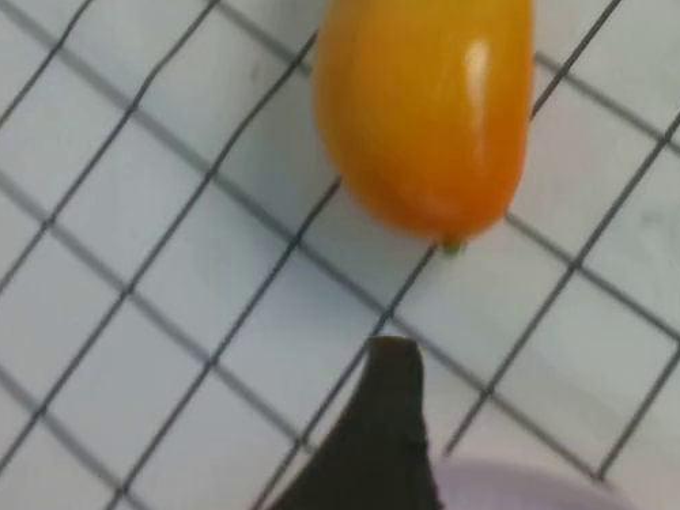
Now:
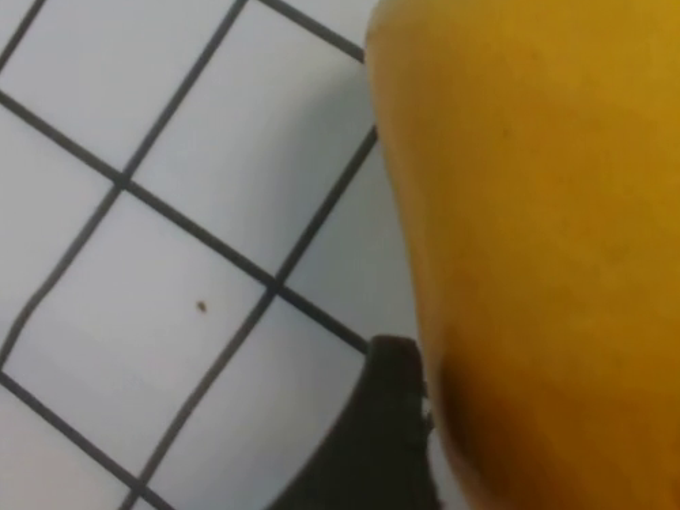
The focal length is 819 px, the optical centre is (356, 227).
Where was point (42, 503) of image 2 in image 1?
[155, 178]
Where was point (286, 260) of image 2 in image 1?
[306, 47]
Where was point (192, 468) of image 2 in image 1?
[245, 157]
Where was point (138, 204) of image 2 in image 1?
[222, 15]
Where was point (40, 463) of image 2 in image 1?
[155, 156]
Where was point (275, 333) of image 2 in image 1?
[297, 86]
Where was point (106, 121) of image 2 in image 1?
out of view
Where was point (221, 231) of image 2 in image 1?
[270, 31]
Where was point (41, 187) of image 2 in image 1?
[165, 4]
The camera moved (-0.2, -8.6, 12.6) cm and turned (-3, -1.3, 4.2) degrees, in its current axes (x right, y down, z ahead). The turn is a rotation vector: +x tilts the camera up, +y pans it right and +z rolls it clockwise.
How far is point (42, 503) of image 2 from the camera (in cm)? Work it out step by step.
Match in image 1: (155, 178)
Lens distortion: small
With the camera's turn undone = (155, 178) rotated by (3, 1.3, -4.2) degrees = (169, 149)
Disparity in y = 149 - 503 = -354 px
Pixels from centre = 149 - 227 = -78 px
Depth = (focal length × move down - pixels from centre × move ahead) / disparity = (819 × (-8.6) - (-78) × 12.6) / (-354) = (-7043.4 - (-982.8)) / (-354) = -6060.6 / (-354) = 17.1 cm
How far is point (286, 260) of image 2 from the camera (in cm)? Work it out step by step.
Match in image 1: (306, 47)
Lens distortion: small
With the camera's turn undone = (306, 47) rotated by (3, 1.3, -4.2) degrees = (309, 5)
Disparity in y = 5 - 260 = -255 px
Pixels from centre = 5 - 227 = -222 px
Depth = (focal length × move down - pixels from centre × move ahead) / disparity = (819 × (-8.6) - (-222) × 12.6) / (-255) = (-7043.4 - (-2797.2)) / (-255) = -4246.2 / (-255) = 16.7 cm
